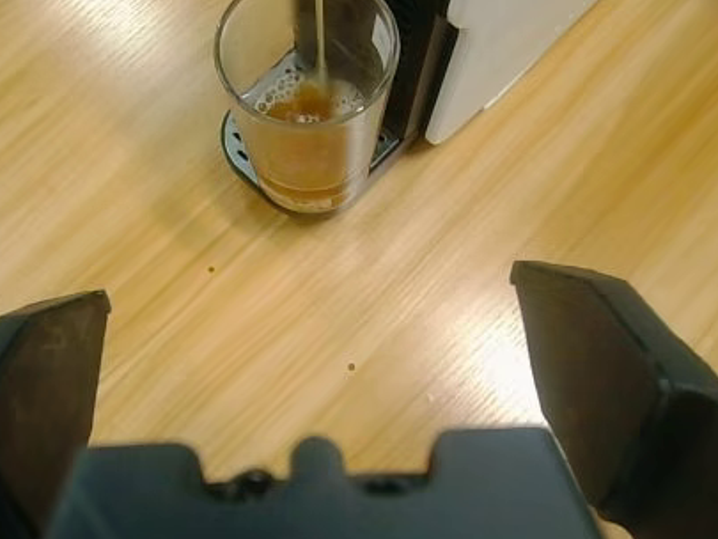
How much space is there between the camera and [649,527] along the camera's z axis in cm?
8.3

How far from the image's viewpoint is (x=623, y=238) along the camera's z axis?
0.317 meters

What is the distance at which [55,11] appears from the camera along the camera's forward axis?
34.0cm

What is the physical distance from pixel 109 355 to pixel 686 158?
35.2 cm

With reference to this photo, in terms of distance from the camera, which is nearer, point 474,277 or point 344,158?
point 344,158

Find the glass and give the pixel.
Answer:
(311,89)

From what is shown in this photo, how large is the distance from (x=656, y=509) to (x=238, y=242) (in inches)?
9.93

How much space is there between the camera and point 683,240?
1.045 feet

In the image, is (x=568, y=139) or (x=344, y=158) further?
(x=568, y=139)

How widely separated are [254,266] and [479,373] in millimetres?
137

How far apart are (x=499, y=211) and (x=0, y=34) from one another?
33.0 cm

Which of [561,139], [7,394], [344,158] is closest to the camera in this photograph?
[7,394]

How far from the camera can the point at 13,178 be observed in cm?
30.3

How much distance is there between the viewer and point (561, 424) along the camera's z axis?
0.102 metres

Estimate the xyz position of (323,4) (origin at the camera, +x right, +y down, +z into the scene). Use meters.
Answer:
(-0.016, -0.113, 0.240)

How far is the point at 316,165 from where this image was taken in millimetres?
248

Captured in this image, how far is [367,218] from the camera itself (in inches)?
12.22

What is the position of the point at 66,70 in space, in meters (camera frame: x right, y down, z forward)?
(-0.182, -0.124, 0.327)
